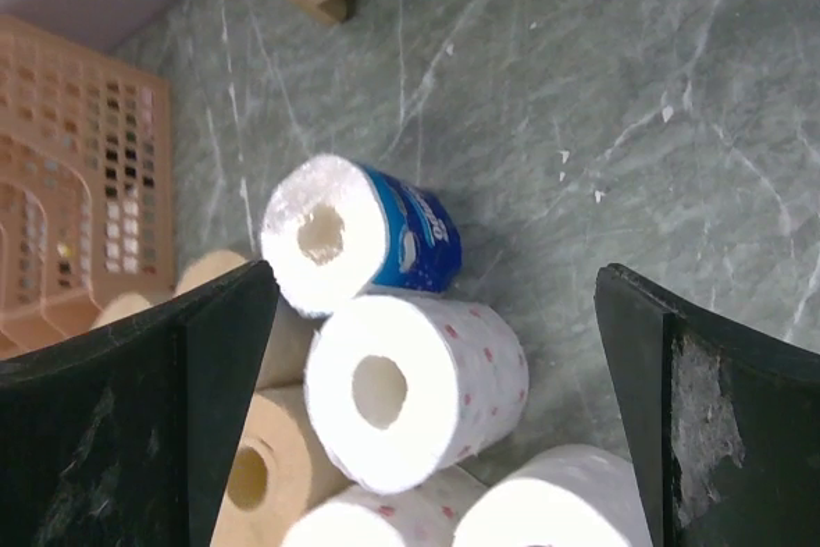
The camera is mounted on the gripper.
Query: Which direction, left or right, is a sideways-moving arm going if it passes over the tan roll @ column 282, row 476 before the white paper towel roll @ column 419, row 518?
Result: right
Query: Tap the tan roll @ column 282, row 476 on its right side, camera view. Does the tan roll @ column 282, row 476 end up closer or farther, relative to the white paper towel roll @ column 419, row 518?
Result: farther
